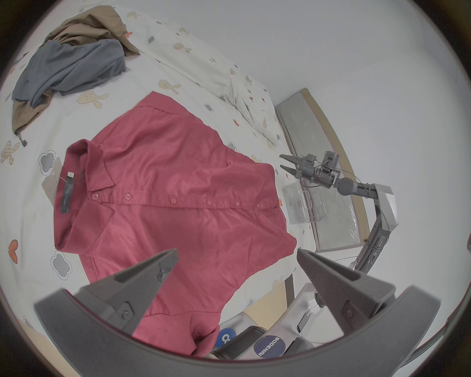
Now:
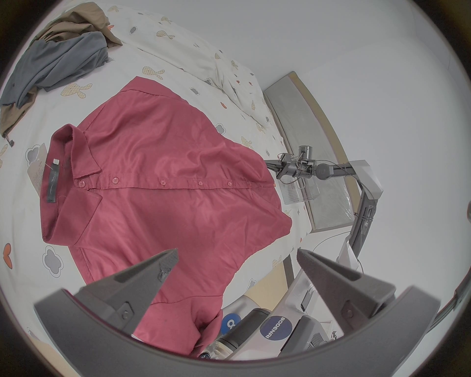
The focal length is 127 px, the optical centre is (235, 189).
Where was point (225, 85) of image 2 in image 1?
[238, 102]
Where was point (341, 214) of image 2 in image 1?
[346, 235]
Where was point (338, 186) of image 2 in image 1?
[345, 207]
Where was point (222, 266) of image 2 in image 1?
[223, 284]
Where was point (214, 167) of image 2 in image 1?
[223, 187]
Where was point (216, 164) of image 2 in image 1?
[225, 184]
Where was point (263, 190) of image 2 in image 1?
[269, 211]
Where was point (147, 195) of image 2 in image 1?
[157, 212]
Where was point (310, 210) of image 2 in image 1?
[315, 230]
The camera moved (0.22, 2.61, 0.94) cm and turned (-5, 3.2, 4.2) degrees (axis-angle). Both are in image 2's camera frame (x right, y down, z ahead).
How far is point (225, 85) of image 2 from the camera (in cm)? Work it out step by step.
Match in image 1: (238, 102)
Lens distortion: too large to triangulate
Estimated depth ≈ 50.9 cm
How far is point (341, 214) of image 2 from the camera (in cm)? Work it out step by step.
Match in image 1: (346, 235)
Lens distortion: too large to triangulate
Estimated depth ≈ 72.0 cm
